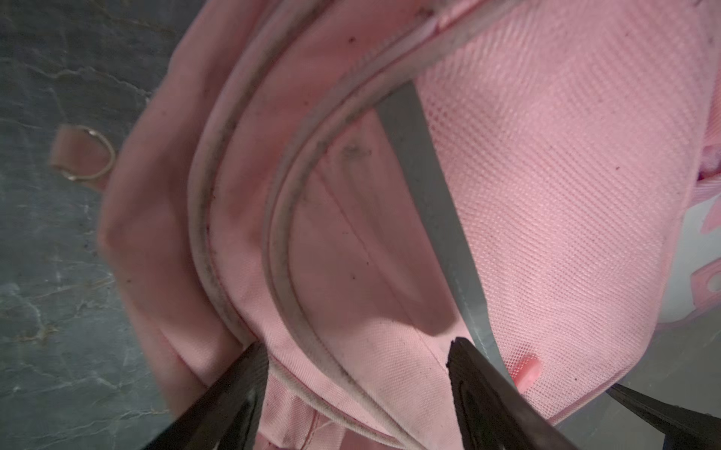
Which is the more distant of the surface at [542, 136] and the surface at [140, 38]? the surface at [140, 38]
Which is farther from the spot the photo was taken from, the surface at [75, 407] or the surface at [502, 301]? the surface at [75, 407]
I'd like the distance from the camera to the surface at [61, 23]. 0.090 m
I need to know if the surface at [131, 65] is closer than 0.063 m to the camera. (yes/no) no
